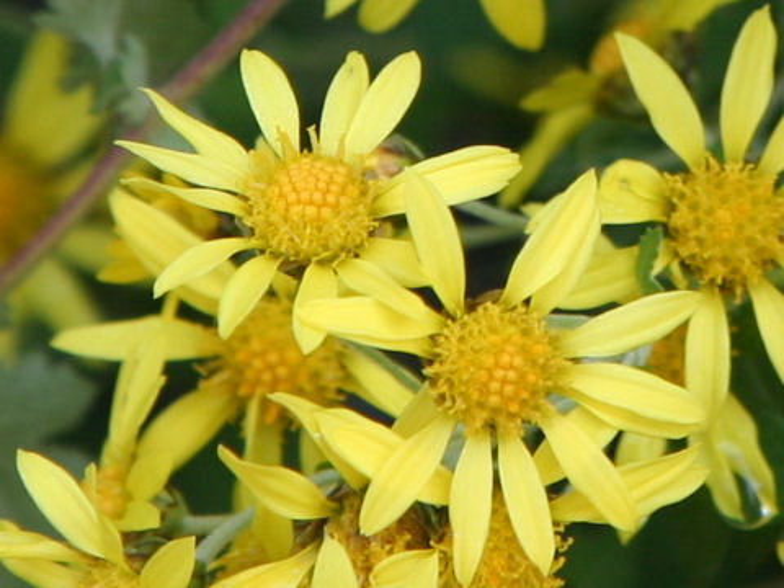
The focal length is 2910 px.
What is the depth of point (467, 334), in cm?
26.9
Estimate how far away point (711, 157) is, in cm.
28.5
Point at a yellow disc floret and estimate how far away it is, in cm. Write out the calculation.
Location: (495, 368)
Opposite edges: (435, 396), (552, 340)
Span in pixels = sqrt((552 - 435)^2 + (396 - 340)^2) = 130 px
True span: about 1.2 cm
Depth = focal length * true span / span in pixels = 2910 * 1.2 / 130 = 26.9 cm
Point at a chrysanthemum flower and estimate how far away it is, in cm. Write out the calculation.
Location: (311, 185)
Opposite edges: (157, 280), (503, 149)
Span in pixels = sqrt((503 - 157)^2 + (280 - 149)^2) = 370 px
True span: about 3.5 cm
Depth = focal length * true span / span in pixels = 2910 * 3.5 / 370 = 27.5 cm
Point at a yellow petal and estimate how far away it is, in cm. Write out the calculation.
Location: (747, 84)
Opposite edges: (730, 160), (763, 7)
Span in pixels = sqrt((763 - 730)^2 + (160 - 7)^2) = 157 px
True span: about 1.5 cm
Depth = focal length * true span / span in pixels = 2910 * 1.5 / 157 = 27.8 cm
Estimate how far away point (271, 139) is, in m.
0.28
